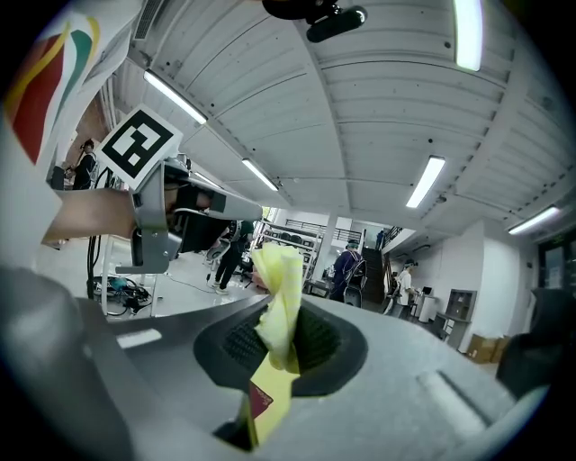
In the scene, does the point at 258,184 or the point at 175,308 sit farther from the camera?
the point at 258,184

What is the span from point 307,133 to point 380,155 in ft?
3.77

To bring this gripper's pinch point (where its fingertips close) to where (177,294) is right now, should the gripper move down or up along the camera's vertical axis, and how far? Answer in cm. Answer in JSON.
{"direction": "down", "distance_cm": 92.4}

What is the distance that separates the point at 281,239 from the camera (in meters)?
3.91

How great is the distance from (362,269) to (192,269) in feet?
11.24

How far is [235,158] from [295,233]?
2.60m

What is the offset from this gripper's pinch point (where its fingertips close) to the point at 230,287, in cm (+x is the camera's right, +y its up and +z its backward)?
(-114.9, -122.8, -252.1)

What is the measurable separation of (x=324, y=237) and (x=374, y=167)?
223.1 centimetres

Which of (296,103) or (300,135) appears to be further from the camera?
(300,135)

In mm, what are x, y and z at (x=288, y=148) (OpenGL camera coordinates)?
(56, 1432, -2245)

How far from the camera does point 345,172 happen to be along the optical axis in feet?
7.04

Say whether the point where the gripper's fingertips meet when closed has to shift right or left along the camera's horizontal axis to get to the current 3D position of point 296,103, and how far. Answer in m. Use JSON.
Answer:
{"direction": "right", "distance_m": 0.149}

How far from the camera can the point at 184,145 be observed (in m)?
2.80

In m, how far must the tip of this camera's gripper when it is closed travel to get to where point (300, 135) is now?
2.33

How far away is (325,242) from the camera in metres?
3.63

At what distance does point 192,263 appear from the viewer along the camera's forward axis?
3.08m

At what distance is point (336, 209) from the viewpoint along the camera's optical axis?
3839mm

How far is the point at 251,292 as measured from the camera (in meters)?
2.79

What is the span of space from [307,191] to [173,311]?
11.940ft

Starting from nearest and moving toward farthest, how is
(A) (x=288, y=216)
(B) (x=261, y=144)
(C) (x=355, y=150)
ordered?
(C) (x=355, y=150) < (B) (x=261, y=144) < (A) (x=288, y=216)

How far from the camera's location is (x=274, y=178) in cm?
349.8

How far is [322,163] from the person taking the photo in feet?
7.69

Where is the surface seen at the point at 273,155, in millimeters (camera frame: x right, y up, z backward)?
(-248, 1467, -2564)

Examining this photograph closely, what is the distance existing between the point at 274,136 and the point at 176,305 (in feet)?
9.53

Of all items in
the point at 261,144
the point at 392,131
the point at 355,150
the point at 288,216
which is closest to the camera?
the point at 392,131

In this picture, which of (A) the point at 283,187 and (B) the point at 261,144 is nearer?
(B) the point at 261,144

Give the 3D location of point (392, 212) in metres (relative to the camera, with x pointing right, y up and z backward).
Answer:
(2.732, 0.390, -2.911)
